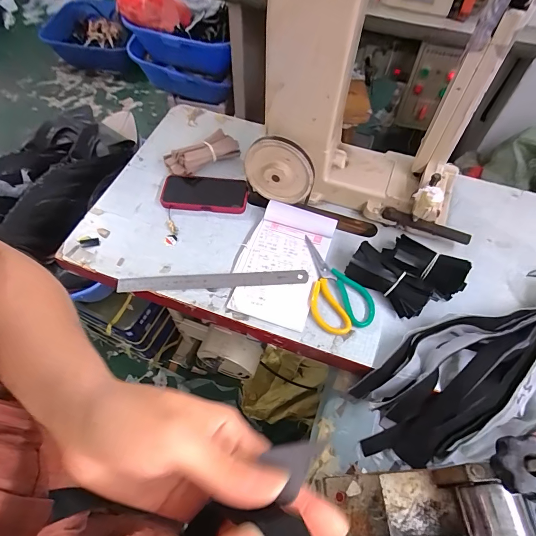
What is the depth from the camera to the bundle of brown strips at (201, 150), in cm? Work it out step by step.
Edge pixels: (168, 171), (235, 140)
Actual span across the view ~ 15.3 cm
Apparent span = sqrt((235 - 168)**2 + (171 - 140)**2) = 74 px
Focal length ~ 350 px
Distance = focal length * actual span / apparent span = 350 * 15.3 / 74 = 72.4 cm
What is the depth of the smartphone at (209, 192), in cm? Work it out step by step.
Edge pixels: (161, 190), (248, 198)
Actual span across the view ~ 17.2 cm
Apparent span = sqrt((248 - 161)**2 + (198 - 190)**2) = 87 px
Distance = focal length * actual span / apparent span = 350 * 17.2 / 87 = 69.2 cm
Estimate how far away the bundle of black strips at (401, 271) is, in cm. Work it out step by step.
Edge pixels: (358, 246), (463, 290)
Actual span across the view ~ 18.9 cm
Apparent span = sqrt((463 - 358)**2 + (290 - 246)**2) = 114 px
Distance = focal length * actual span / apparent span = 350 * 18.9 / 114 = 58.0 cm
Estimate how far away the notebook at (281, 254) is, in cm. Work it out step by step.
Edge pixels: (298, 208), (262, 321)
Actual span across the view ~ 21.0 cm
Apparent span = sqrt((298 - 262)**2 + (321 - 208)**2) = 119 px
Distance = focal length * actual span / apparent span = 350 * 21.0 / 119 = 61.8 cm
